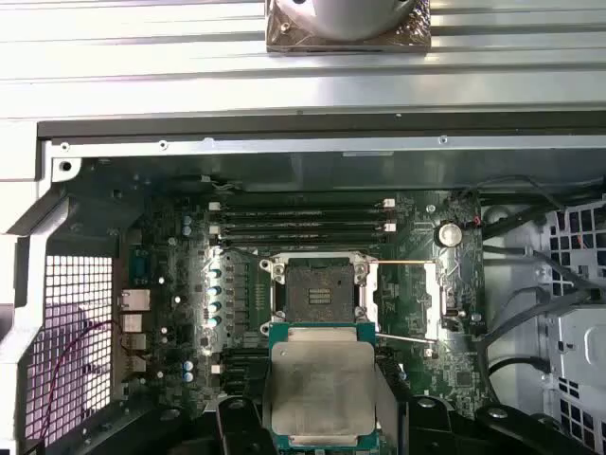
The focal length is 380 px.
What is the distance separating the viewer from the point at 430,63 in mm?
362

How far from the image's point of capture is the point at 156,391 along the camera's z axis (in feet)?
1.053

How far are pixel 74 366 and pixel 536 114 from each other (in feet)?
1.011

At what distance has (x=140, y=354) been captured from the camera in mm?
309

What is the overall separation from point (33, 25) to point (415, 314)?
46.0 cm

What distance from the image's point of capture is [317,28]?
0.349 metres

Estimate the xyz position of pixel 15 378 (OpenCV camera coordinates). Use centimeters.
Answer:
(-14.0, 7.2, 18.2)

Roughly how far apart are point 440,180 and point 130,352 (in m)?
0.289

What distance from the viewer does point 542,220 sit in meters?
0.337

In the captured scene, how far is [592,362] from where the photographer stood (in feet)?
0.780

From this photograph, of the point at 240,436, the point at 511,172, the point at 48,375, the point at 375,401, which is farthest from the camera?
the point at 511,172

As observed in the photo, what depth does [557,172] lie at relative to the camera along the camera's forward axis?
282mm

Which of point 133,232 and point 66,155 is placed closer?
point 66,155

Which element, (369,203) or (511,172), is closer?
(511,172)

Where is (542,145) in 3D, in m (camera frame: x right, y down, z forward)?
(0.118, -0.042, 0.181)

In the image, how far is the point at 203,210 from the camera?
13.09 inches

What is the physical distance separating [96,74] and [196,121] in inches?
10.09
